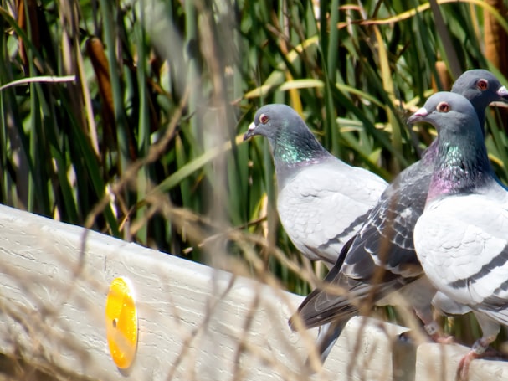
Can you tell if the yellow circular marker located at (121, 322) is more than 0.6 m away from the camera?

yes

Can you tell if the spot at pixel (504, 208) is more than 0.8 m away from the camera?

yes

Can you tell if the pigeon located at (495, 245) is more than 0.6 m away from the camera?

yes

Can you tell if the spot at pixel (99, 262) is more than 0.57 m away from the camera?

yes

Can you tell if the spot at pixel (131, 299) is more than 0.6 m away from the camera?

yes

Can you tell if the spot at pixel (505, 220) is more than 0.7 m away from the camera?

yes

